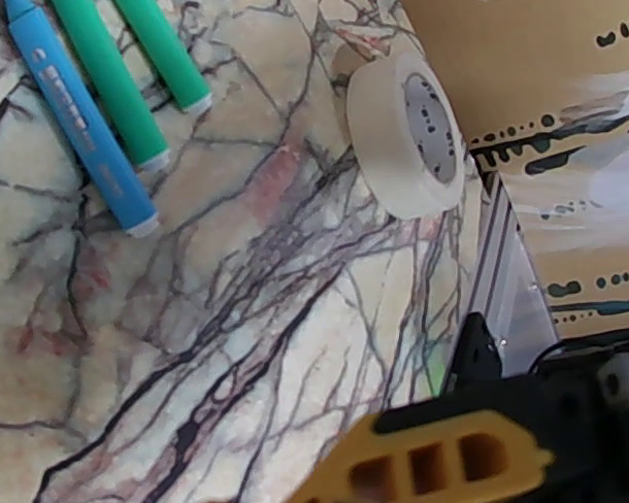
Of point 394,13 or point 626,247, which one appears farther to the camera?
point 626,247

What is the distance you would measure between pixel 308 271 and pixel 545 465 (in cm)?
24.6

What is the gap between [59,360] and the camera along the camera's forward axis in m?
0.230

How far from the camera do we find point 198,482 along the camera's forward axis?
0.901 ft

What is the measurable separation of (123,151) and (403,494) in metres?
0.194

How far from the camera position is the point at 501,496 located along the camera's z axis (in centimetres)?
13.4

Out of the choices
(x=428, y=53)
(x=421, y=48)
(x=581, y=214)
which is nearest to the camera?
(x=421, y=48)

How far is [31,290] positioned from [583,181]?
0.619 metres

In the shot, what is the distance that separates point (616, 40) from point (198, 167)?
478mm

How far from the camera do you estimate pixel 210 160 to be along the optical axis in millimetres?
324

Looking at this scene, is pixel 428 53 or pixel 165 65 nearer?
pixel 165 65

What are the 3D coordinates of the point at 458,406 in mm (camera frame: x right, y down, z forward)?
(32, 34, 147)

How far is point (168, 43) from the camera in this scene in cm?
29.2

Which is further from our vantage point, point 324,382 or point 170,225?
point 324,382

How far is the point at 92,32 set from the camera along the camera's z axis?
0.255 metres

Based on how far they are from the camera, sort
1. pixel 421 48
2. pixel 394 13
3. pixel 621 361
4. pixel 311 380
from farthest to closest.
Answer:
pixel 421 48 → pixel 394 13 → pixel 311 380 → pixel 621 361

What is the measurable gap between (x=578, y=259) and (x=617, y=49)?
25.5 centimetres

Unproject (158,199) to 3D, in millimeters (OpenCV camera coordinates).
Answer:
(-67, -22, 289)

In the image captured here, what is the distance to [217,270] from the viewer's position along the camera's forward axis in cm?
31.3

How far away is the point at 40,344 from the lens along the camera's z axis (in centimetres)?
22.5

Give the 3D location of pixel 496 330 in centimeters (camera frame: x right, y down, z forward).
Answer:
(16.6, 7.4, 61.5)

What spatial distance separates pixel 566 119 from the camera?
66.6 centimetres

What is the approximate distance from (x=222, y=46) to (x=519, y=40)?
1.288 ft
